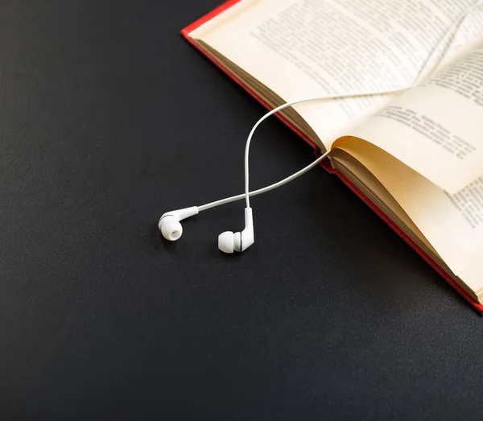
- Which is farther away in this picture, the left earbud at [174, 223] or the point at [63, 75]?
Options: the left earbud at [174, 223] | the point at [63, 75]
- the point at [63, 75]
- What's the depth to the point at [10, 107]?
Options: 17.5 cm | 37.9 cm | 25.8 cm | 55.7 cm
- 55.7 cm
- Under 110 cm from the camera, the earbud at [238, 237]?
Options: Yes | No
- Yes
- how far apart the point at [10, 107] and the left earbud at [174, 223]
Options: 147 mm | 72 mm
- 147 mm
